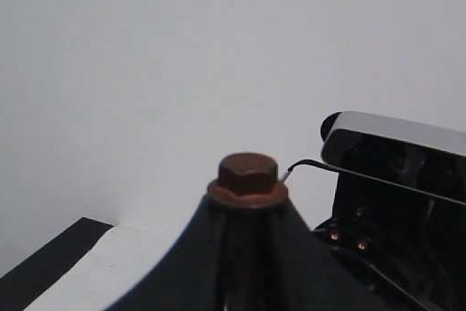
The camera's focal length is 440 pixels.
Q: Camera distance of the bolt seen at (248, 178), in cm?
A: Looks like 9.9cm.
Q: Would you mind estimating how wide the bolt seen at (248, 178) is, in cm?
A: Something like 1.4cm.
